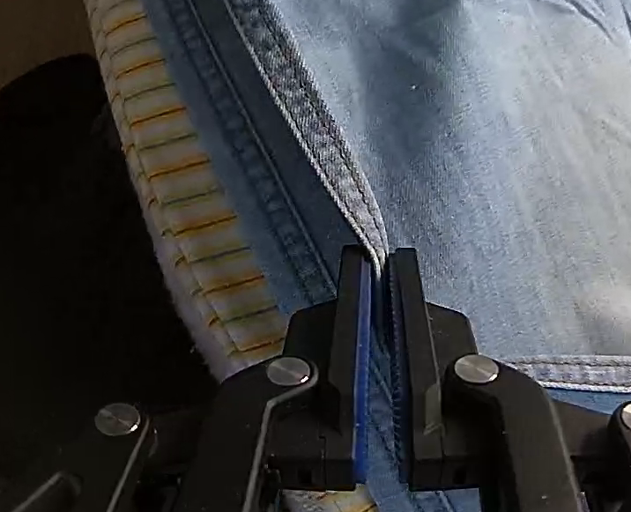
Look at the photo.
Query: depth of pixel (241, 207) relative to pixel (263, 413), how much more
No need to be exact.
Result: Around 70 millimetres
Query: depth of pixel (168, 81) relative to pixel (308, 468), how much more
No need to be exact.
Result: Around 80 millimetres
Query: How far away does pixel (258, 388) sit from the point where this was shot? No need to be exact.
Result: Around 82 millimetres
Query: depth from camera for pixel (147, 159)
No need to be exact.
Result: Around 155 millimetres
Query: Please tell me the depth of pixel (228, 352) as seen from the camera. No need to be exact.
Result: Around 147 millimetres
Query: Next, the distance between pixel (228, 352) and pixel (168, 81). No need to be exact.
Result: Around 81 millimetres
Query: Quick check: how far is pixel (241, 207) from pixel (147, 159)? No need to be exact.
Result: Around 35 millimetres
